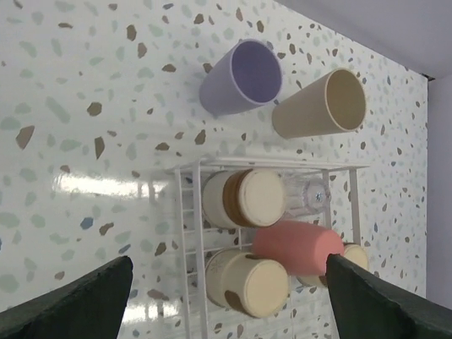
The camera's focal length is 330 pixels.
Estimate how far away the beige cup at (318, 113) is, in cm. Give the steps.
True size ≈ 13.8 cm
Opposite edges: (281, 135), (362, 89)
Apparent size = √((362 − 281)² + (135 − 89)²) = 93 px
Distance from the camera = focal length × true size ÷ apparent size = 330 × 13.8 ÷ 93 = 49.0 cm
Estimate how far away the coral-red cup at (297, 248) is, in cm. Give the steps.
True size ≈ 6.6 cm
Opposite edges: (293, 274), (303, 222)
Apparent size = √((303 − 293)² + (274 − 222)²) = 53 px
Distance from the camera = focal length × true size ÷ apparent size = 330 × 6.6 ÷ 53 = 41.1 cm
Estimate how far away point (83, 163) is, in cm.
37.9
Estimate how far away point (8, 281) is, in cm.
33.8
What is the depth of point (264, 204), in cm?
36.1
